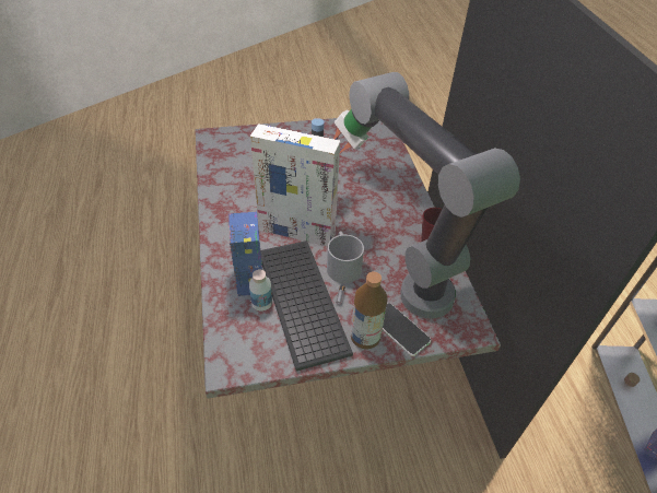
Operator: Estimate depth: the phone at (403, 331).
A. 191 centimeters
B. 121 centimeters
Robot: B
Operator: Estimate how far from the lens the mug at (344, 251) is.
A. 77 centimeters
B. 135 centimeters
C. 237 centimeters
D. 44 centimeters
Robot: B
Operator: How much distance separates the camera from the box at (295, 184)?
A. 255 centimeters
B. 127 centimeters
Robot: B
Operator: What's nearer the camera in this picture, the spot at (292, 230) or the bottle at (368, 313)?
A. the bottle at (368, 313)
B. the spot at (292, 230)
Robot: A
Operator: Calculate the distance from the box at (295, 184) to the mug at (344, 251).
A. 22 centimeters
B. 44 centimeters
Robot: A
Operator: Tell me the distance from the viewpoint to the spot at (413, 332).
A. 121 centimeters
B. 61 centimeters
Robot: A
Operator: Ranking the spot at (325, 233) and the spot at (186, 371) by distance from the camera, which comes out farther?
A. the spot at (325, 233)
B. the spot at (186, 371)
Robot: B
Operator: The spot at (400, 295) and the spot at (11, 223): which of them is farther from the lens?
A. the spot at (11, 223)
B. the spot at (400, 295)
Robot: A
